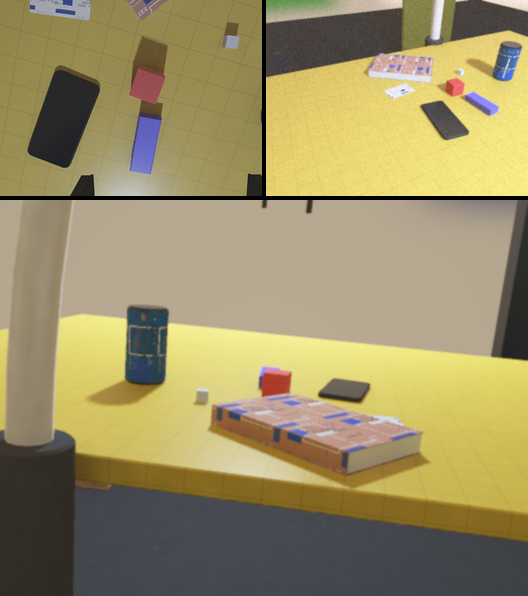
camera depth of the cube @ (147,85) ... 34.4 centimeters
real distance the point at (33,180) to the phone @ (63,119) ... 12.5 centimeters
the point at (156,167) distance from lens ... 41.3 centimeters
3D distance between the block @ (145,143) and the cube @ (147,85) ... 9.5 centimeters
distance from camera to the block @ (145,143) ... 38.3 centimeters
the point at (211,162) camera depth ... 40.5 centimeters
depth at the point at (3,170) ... 43.0 centimeters
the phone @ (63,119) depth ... 39.5 centimeters
